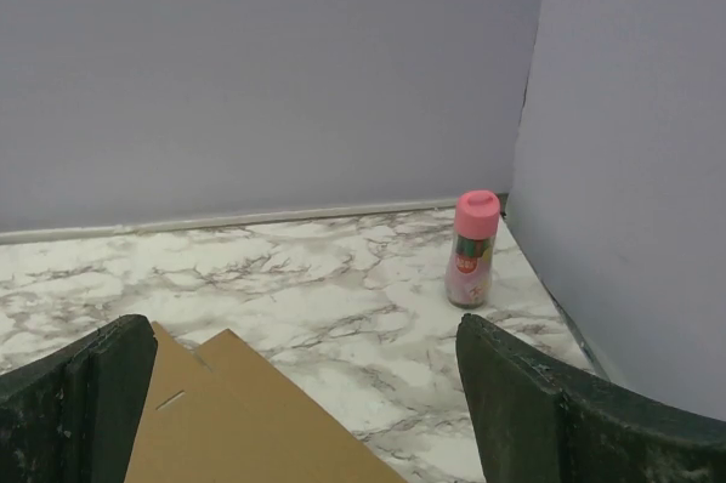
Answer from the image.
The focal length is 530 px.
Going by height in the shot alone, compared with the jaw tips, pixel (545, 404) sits lower.
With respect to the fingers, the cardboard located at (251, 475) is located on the left.
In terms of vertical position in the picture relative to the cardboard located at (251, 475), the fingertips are further up.
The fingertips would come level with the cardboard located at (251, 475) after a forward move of 0.062 m.
